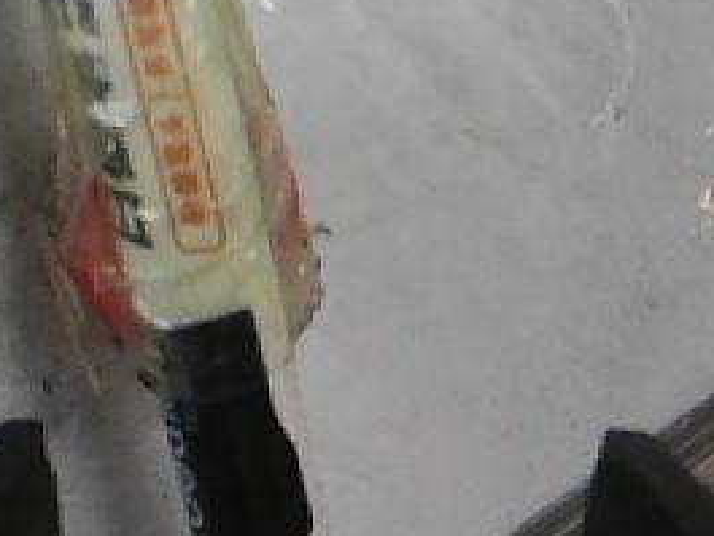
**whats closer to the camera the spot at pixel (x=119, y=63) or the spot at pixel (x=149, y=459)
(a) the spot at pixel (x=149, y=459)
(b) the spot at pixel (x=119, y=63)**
b

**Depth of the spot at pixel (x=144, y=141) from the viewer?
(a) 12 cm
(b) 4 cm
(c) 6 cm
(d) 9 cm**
a

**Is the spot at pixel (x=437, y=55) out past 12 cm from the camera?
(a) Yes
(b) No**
a

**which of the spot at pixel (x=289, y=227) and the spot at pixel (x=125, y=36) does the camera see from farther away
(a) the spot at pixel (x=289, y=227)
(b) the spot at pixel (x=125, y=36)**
a

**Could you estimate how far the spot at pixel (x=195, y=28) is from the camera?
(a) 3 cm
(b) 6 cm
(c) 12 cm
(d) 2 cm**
c

